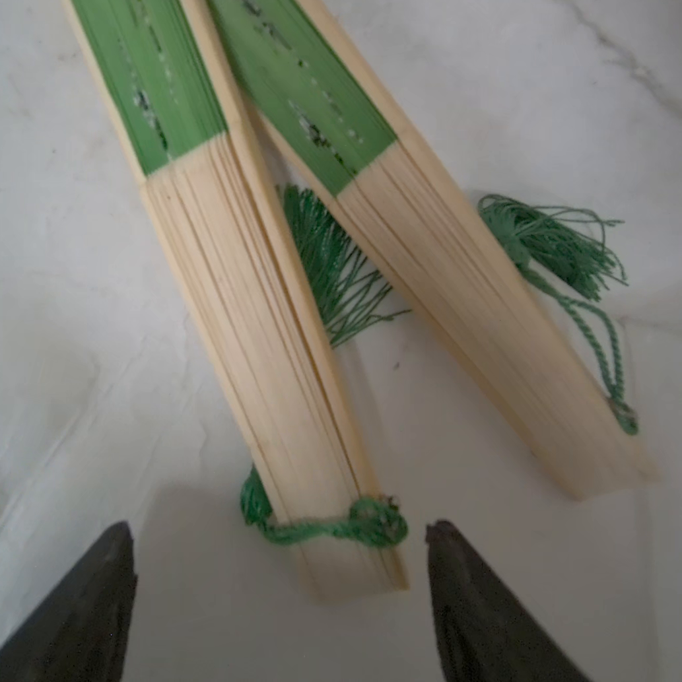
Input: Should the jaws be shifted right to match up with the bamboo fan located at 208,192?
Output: no
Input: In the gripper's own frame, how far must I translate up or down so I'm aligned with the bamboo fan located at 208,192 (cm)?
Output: up 6
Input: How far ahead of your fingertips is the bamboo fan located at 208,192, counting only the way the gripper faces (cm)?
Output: 3
